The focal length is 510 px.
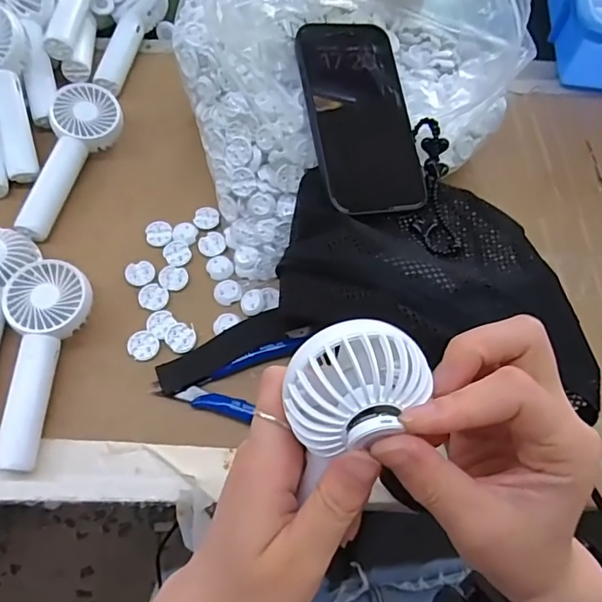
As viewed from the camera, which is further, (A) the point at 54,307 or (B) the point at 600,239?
(B) the point at 600,239

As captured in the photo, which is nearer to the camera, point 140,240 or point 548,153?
point 140,240

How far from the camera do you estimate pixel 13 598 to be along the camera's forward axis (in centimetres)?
91.4

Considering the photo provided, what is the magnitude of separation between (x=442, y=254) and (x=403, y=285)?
5.0 centimetres

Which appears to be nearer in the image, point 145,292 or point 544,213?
point 145,292

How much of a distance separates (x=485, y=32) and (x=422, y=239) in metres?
0.187

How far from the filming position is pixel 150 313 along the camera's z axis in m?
0.392

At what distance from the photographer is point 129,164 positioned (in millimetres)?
450

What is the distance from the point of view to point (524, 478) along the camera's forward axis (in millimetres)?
192

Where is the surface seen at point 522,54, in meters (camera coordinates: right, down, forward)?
(0.163, -0.181, 0.377)

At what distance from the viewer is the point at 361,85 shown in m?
0.373

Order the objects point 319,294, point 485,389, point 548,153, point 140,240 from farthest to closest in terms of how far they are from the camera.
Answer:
point 548,153 > point 140,240 > point 319,294 > point 485,389

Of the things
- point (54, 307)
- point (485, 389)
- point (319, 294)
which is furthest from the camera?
point (54, 307)

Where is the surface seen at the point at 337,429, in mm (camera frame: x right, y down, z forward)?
(13, 47, 187)

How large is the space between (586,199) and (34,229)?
1.551 feet

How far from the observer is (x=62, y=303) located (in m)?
0.364

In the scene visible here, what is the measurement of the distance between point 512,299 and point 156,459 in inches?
9.99

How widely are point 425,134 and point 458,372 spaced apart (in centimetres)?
23.5

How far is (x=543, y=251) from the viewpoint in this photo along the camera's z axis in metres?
0.444

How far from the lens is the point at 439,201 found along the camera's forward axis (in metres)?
0.363

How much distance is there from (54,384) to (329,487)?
25.3cm

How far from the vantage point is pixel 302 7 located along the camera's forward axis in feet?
1.318

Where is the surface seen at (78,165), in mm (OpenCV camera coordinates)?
(-187, -114, 431)
